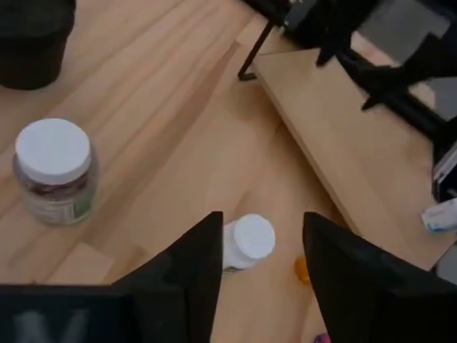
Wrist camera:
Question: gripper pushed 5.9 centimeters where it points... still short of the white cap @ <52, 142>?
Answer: Yes.

